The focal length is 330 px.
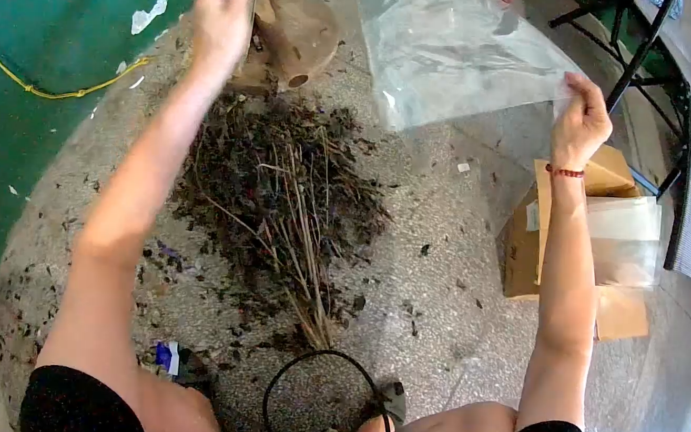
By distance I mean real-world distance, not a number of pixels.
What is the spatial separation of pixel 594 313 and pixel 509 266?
1.356ft

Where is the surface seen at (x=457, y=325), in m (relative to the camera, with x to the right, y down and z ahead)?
(0.239, 0.238, 0.643)

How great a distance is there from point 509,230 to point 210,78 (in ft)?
2.24

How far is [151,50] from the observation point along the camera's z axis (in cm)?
68.0

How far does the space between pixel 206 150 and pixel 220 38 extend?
34.3cm

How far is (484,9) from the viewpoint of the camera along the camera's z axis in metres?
0.34

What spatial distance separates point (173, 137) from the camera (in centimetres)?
25.2

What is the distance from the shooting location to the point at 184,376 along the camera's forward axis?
511 mm

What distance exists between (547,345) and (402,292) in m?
0.37

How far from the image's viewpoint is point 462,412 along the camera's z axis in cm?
28.6

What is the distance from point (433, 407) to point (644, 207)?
609mm

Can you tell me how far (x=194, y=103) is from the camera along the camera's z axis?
0.25m

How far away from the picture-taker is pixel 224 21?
23.5cm

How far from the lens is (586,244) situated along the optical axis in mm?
284

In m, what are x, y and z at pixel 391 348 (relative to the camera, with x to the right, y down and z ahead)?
(0.091, 0.267, 0.613)

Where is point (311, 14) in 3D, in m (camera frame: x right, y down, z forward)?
(-0.092, -0.529, 0.731)

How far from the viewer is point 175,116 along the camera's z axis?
0.807 feet
